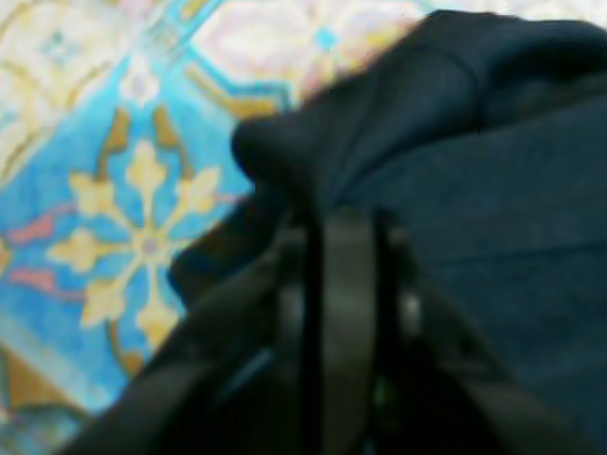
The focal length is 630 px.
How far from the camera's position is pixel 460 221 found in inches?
7.40

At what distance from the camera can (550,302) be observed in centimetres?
19.0

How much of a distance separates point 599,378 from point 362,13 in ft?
0.470

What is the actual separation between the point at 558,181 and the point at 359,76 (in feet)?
0.242

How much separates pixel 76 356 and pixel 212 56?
0.104m

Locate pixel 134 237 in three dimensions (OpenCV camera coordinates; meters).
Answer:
(-0.052, 0.004, 0.201)

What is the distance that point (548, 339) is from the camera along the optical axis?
0.191m

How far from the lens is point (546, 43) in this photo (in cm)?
19.7

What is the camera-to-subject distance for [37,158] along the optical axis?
0.202 meters

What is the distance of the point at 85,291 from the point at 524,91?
15.1 centimetres

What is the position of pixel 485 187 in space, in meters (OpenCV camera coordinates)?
(0.055, -0.012, 0.190)

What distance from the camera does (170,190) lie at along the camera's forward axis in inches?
8.06

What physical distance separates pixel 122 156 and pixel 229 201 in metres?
0.036

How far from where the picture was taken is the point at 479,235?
18.7 cm

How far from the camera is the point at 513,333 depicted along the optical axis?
189 mm

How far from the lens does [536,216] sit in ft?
0.624

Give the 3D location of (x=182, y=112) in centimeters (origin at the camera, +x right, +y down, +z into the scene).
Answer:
(-3.8, -3.6, 20.9)

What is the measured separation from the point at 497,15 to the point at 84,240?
0.151m
